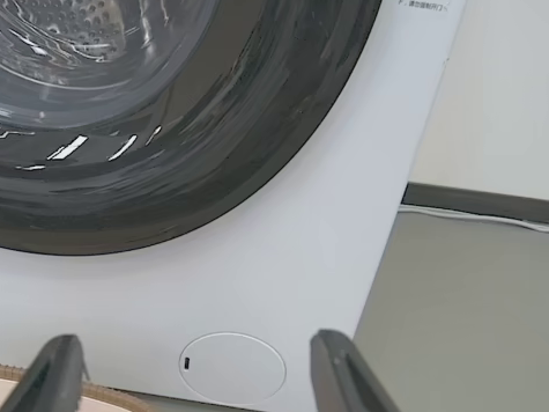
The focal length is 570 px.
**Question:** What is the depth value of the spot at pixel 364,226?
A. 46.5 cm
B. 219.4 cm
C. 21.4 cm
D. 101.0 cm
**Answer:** A. 46.5 cm

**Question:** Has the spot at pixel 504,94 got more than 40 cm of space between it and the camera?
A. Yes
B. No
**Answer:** A. Yes

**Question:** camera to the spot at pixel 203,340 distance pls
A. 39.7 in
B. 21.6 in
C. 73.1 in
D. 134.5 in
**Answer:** B. 21.6 in

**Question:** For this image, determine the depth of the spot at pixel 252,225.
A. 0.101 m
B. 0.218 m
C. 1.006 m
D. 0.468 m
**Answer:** D. 0.468 m

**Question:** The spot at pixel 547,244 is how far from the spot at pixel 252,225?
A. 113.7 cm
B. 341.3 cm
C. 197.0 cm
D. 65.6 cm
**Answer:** D. 65.6 cm

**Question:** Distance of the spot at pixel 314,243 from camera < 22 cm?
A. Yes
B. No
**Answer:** B. No

